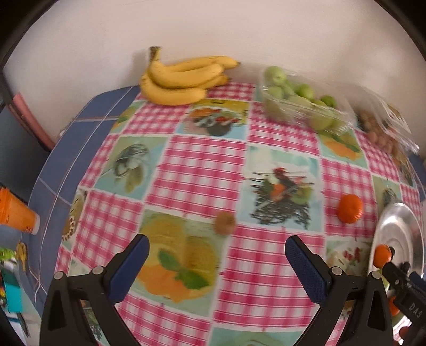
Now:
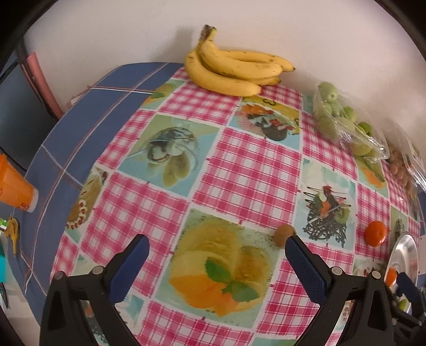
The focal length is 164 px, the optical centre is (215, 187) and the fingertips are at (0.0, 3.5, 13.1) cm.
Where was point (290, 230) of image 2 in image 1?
[235, 218]
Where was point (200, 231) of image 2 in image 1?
[152, 227]
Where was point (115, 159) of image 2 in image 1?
[92, 179]
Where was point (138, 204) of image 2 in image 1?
[108, 211]
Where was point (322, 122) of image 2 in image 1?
[268, 106]
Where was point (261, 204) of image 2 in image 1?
[204, 197]
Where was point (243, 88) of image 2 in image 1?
[190, 96]
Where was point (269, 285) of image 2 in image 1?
[218, 273]
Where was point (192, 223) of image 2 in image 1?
[146, 221]
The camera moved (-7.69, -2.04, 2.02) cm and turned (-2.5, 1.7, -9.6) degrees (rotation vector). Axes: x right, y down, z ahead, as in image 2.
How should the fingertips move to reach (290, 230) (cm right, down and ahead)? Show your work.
In image 1: (235, 218)
Lens distortion: too large to triangulate
Depth by eye ≈ 15.5 cm
Right of the camera ≈ 7.8 cm
Down from the camera ≈ 4.6 cm
Offset = (right, down, depth) - fingertips = (7.8, 4.6, 15.5) - (0.0, 3.5, 13.1) = (7.8, 1.1, 2.4) cm
Between the fingers? no
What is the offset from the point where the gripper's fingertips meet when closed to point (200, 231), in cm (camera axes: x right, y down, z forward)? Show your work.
In image 1: (152, 227)
Lens distortion: too large to triangulate
Depth by eye ≈ 17.4 cm
Right of the camera ≈ -1.7 cm
Down from the camera ≈ 4.9 cm
Offset = (right, down, depth) - fingertips = (-1.7, 4.9, 17.4) - (0.0, 3.5, 13.1) = (-1.7, 1.4, 4.3) cm
Between the fingers? no
